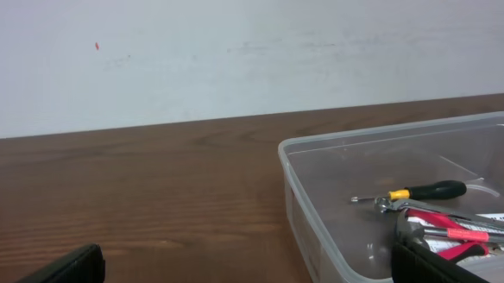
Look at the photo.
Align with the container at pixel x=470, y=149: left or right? Right
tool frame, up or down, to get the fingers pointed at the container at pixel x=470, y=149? Down
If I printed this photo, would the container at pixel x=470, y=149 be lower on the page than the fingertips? No
